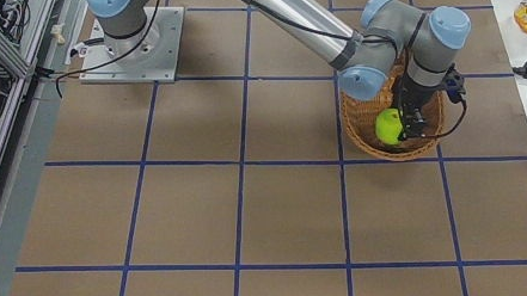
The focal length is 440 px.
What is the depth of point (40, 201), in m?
1.02
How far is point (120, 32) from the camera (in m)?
1.10
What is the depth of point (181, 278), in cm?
93.7
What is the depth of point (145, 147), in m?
1.09
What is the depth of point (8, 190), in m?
1.87
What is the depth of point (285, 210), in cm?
100.7
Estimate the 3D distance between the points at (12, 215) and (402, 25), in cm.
179.3
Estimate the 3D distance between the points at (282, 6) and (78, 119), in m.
0.68
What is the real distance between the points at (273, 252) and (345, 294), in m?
0.17
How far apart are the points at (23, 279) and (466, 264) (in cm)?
94.5
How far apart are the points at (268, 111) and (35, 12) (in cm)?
163.6
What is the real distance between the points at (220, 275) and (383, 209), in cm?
38.7
